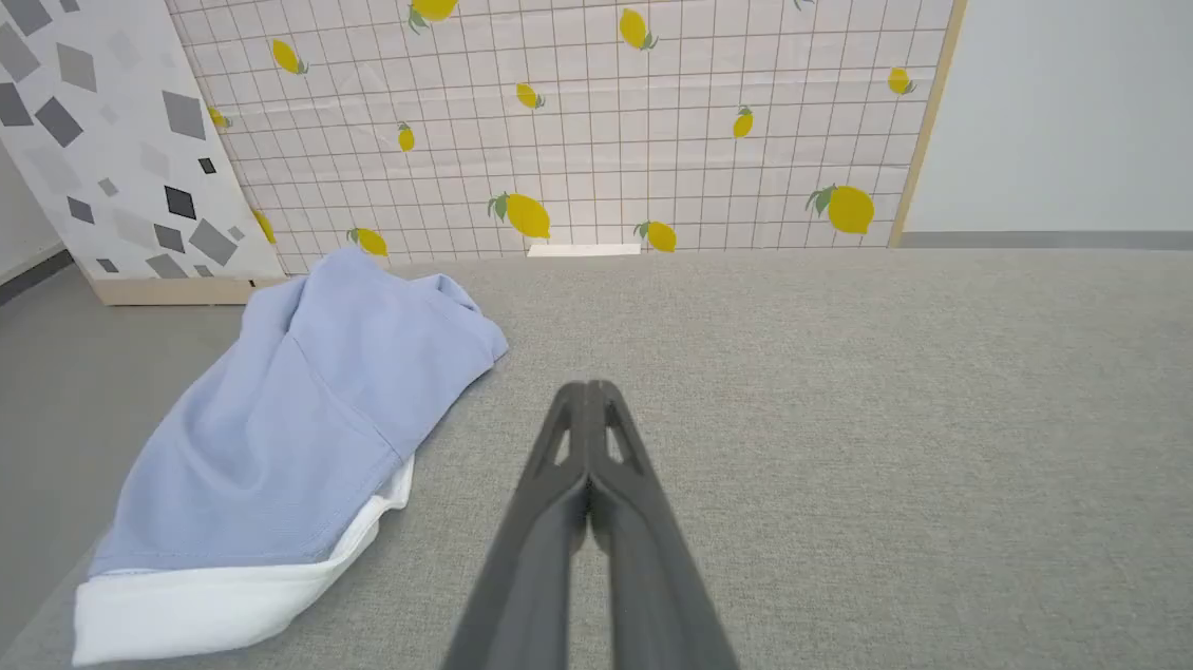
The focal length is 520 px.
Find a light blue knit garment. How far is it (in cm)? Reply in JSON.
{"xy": [295, 433], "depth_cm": 24.2}
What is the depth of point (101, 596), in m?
0.20
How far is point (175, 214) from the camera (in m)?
1.07
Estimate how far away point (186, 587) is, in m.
0.20
